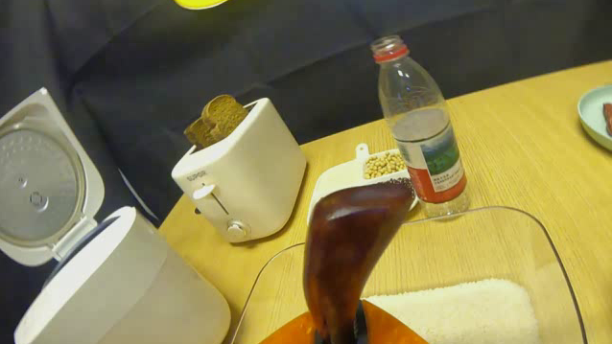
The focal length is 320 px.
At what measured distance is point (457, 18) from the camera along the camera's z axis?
555mm

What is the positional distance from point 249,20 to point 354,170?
50.1 cm

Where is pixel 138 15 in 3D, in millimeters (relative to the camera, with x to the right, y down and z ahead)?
(-495, -507, 686)

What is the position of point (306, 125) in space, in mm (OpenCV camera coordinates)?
(0, -139, 803)

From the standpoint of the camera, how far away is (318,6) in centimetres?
62.1

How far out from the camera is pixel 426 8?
0.562 meters

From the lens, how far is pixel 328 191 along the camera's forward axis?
485 mm

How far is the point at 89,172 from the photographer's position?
403 mm

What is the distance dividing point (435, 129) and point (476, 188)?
14.6cm

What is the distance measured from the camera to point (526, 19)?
0.496 metres

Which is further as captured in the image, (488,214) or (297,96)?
(297,96)

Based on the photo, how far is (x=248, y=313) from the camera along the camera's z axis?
13.43 inches

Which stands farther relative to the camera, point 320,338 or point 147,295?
point 147,295

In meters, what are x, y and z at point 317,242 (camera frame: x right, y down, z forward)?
(0.003, 0.023, 0.088)

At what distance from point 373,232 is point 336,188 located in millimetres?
400

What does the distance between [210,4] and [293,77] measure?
0.318m

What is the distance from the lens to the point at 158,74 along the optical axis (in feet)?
2.550

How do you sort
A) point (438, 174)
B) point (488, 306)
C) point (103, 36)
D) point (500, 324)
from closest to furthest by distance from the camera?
1. point (500, 324)
2. point (488, 306)
3. point (438, 174)
4. point (103, 36)

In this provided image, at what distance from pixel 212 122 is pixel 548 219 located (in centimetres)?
46.5

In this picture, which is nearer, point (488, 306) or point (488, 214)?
point (488, 306)

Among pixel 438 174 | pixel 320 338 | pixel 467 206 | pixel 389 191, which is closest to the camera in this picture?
pixel 389 191

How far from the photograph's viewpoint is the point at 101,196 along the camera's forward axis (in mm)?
419

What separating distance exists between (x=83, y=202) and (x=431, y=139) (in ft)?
1.634
